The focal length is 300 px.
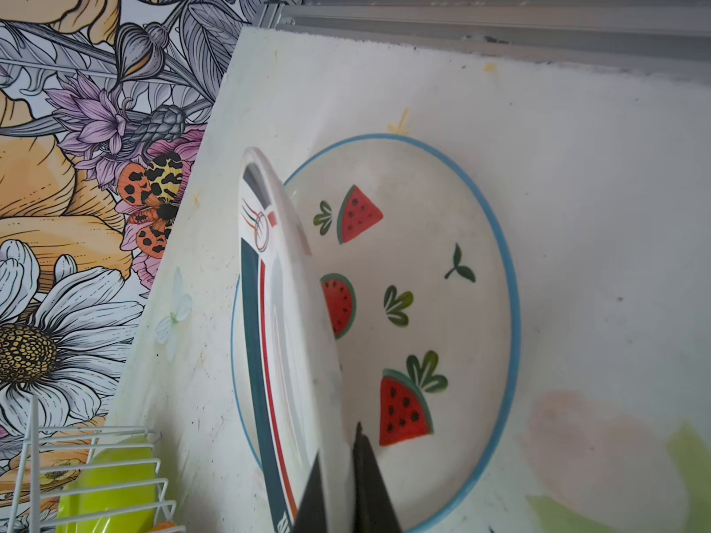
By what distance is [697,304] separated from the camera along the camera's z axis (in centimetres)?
9.9

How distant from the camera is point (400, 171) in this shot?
175 millimetres

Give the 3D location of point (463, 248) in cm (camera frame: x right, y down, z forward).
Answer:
(5.1, -0.7, 14.3)

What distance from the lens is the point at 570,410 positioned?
0.113m

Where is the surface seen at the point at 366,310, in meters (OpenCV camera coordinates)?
(0.006, 0.024, 0.171)

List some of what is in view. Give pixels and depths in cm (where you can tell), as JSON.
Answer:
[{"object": "watermelon plate", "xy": [435, 286], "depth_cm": 14.7}, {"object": "dark-rimmed plate", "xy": [290, 324]}]

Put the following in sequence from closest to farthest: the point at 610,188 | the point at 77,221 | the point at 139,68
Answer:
1. the point at 610,188
2. the point at 139,68
3. the point at 77,221

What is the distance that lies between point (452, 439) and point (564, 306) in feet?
0.229

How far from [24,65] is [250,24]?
0.244 metres

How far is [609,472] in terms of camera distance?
10.3 centimetres

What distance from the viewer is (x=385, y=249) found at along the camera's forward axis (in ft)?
0.557

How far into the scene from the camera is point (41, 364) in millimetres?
426

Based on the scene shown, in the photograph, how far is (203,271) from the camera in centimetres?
33.9

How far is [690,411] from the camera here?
95mm

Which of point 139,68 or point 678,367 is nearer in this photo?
point 678,367

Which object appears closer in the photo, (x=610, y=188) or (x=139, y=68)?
(x=610, y=188)

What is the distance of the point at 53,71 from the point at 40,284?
249 mm

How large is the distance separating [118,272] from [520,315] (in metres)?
0.526
